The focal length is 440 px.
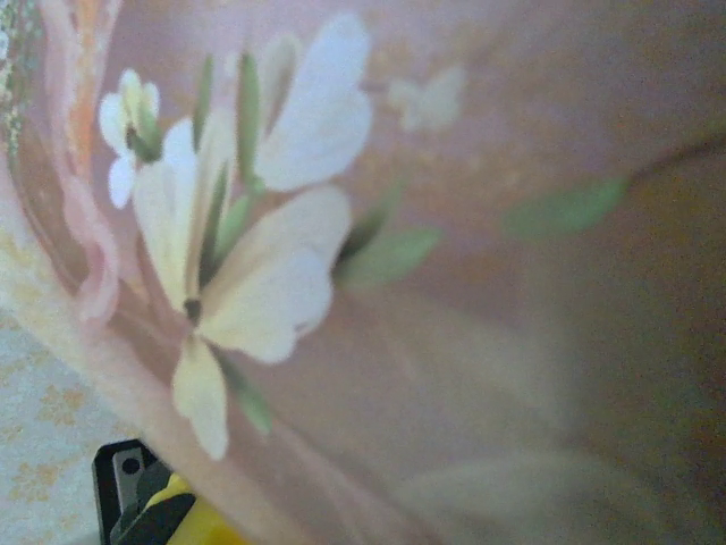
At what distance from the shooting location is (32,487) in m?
0.552

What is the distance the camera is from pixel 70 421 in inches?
22.88

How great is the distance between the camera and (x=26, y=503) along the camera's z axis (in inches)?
21.59

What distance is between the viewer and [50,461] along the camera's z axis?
56.6 centimetres

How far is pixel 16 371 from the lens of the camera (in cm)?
54.1

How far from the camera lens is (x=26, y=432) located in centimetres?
54.9

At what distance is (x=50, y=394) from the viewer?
0.565 meters

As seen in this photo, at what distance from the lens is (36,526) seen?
556 millimetres
